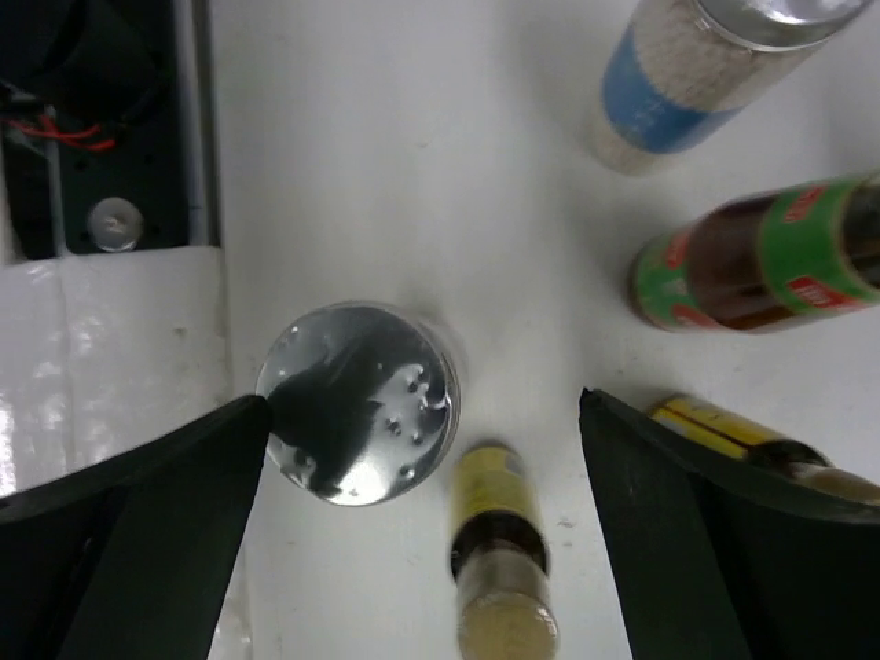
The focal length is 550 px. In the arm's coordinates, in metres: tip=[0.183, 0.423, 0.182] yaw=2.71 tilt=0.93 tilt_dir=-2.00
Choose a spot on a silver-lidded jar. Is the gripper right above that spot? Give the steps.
Silver-lidded jar: pixel (360, 400)
Spot straight below the gripper: (423, 404)
Gap right in the picture ≈ -0.016 m
Gap up in the picture ≈ 0.001 m
Picture right, in the arm's axes = (cos(yaw), sin(yaw)) = (cos(2.71), sin(2.71)) = (-0.908, 0.418)
Picture up, in the arm's axes = (-sin(yaw), cos(yaw)) = (-0.418, -0.908)
Move = gap right · picture right + gap up · picture up = -0.016 · (-0.908, 0.418) + 0.001 · (-0.418, -0.908) = (0.014, -0.008) m
Target = tip + move = (0.183, 0.423) + (0.014, -0.008) = (0.197, 0.415) m
Distance to move = √(0.014² + (-0.008)²) = 0.016 m
Lined up (within 0.02 m)? 0.016 < 0.02, so yes
